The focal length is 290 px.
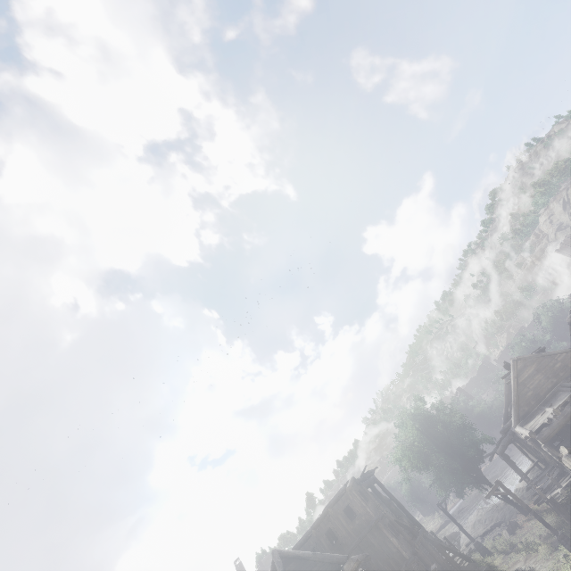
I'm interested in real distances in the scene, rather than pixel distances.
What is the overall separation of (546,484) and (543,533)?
217 inches

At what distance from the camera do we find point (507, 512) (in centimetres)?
3152

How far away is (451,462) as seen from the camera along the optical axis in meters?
30.0

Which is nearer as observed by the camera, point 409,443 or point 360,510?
point 360,510

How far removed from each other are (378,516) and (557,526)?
510 inches

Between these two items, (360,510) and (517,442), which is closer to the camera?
(360,510)

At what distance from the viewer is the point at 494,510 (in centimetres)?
3294

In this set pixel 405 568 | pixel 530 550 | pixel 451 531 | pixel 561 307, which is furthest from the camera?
pixel 561 307

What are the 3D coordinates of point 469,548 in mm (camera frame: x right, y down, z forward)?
(19380, 27638, 30031)

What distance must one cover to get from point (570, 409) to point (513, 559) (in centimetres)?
1254

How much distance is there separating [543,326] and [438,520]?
150ft

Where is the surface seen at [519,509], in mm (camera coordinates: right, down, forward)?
(22097, 21171, 26938)

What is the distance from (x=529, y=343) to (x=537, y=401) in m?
51.9

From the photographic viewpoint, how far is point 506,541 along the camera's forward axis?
24.3 meters

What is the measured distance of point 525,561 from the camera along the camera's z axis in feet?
66.3

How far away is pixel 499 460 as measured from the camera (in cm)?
5709

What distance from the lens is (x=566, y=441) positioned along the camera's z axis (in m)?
19.7

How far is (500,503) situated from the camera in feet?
108

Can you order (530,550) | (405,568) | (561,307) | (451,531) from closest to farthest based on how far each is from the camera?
(405,568)
(530,550)
(451,531)
(561,307)

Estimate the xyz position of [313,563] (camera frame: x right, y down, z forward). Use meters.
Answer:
(1.79, 17.67, 18.16)

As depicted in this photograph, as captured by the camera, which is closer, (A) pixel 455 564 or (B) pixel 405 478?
(A) pixel 455 564

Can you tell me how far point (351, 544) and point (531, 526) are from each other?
16.2 meters

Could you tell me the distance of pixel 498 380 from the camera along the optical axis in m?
70.4
